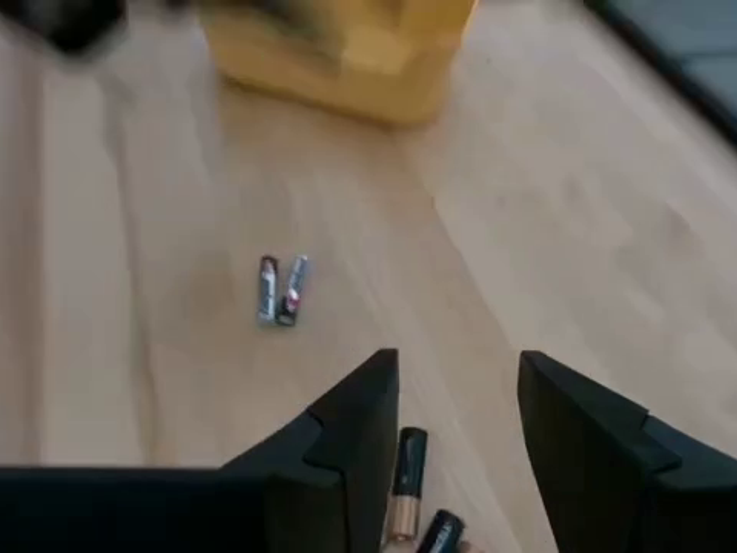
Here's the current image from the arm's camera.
Operator: If the black-and-copper battery at (413, 438) and the small battery at (269, 263) swapped places, on which side of the black-and-copper battery at (413, 438) would the small battery at (269, 263) then be in the image, left or right?
Robot: right
Operator: Tracing a straight line with your finger from the black-and-copper battery at (413, 438) toward the small battery at (269, 263), do you move right or left?
Robot: left
Operator: Treating the image as a 2D array with row 0 at the bottom, is the black-and-copper battery at (413, 438) in a lower-numbered row than the small battery at (269, 263)?
Robot: yes
